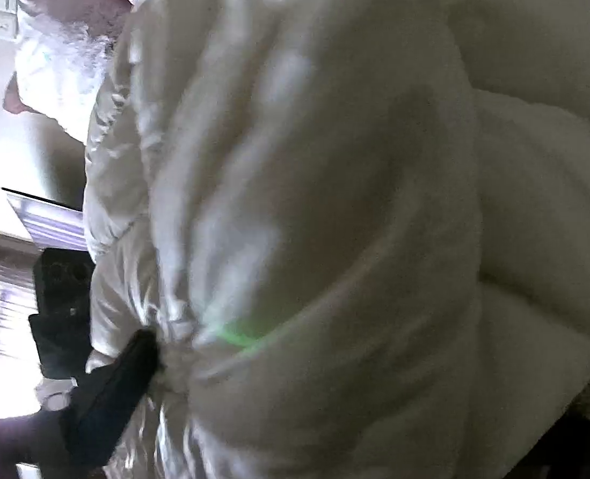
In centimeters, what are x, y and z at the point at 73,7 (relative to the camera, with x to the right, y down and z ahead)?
(-28.1, -30.3, 27.1)

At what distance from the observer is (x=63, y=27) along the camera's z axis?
0.288 metres

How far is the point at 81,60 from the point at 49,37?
2.77 inches

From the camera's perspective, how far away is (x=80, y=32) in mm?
301

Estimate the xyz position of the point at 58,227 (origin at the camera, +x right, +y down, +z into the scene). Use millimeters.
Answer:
(-884, -51, 1004)

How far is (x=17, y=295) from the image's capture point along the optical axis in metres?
2.150

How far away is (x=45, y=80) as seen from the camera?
38.8 cm

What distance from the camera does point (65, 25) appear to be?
0.286 metres

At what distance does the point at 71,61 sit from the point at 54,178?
0.631 meters

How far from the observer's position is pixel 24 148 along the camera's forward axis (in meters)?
0.678

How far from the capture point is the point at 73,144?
2.491 feet

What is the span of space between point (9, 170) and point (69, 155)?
21.8 cm

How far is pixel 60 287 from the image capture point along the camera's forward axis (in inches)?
9.48

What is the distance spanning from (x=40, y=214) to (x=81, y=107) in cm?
69.2

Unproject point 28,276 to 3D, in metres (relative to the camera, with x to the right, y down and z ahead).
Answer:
(-2.305, 0.310, 2.149)

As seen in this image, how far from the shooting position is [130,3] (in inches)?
11.59
